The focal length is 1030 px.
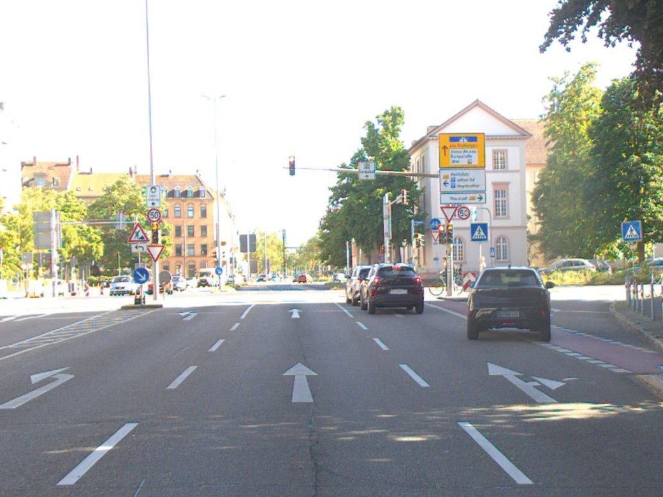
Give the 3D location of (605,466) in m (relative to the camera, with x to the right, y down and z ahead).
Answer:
(2.19, 1.66, 8.10)

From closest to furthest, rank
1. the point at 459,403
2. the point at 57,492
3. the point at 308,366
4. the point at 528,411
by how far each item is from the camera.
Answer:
the point at 57,492
the point at 528,411
the point at 459,403
the point at 308,366

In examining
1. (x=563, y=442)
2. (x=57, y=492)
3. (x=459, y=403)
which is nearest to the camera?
(x=57, y=492)

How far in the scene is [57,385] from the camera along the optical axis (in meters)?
14.1

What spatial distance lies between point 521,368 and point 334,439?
22.9 ft

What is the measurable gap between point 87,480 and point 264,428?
251 centimetres

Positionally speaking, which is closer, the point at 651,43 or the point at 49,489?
the point at 49,489

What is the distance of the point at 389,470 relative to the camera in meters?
7.91

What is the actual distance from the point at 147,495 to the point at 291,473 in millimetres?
1142

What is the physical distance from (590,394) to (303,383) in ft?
12.3

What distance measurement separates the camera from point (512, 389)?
13.0 meters

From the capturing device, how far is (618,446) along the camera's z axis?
8.85 metres

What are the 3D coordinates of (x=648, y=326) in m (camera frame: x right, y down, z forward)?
(7.42, 1.75, 23.70)

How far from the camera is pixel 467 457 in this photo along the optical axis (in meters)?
8.45

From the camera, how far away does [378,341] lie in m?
21.4

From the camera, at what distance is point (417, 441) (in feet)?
30.0

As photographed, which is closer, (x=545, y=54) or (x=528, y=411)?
(x=528, y=411)

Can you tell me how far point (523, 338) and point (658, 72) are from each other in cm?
1002

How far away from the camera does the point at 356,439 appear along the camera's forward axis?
30.2ft

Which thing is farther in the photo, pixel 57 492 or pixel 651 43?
pixel 651 43

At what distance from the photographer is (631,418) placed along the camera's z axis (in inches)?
415

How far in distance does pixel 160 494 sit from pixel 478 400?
226 inches

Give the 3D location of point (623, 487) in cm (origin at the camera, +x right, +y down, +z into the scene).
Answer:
(212, 165, 733)
